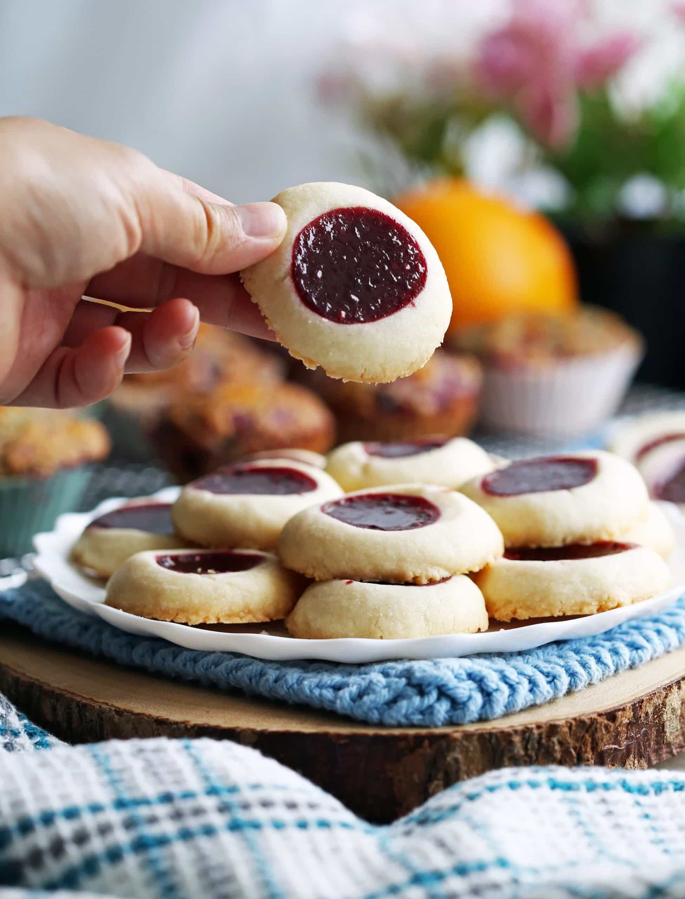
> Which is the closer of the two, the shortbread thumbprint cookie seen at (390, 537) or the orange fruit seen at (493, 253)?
The shortbread thumbprint cookie.
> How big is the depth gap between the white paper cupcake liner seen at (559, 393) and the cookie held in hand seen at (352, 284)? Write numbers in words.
Twenty-three centimetres.
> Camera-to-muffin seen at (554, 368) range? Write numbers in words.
Fifty-eight centimetres.
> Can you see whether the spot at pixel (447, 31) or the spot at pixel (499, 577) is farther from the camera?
The spot at pixel (447, 31).
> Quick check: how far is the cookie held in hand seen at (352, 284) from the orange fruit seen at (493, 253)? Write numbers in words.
Twenty-nine centimetres.
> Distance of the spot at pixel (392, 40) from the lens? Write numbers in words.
Sixty-six centimetres.
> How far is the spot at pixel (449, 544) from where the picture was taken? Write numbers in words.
Thirty-six centimetres.
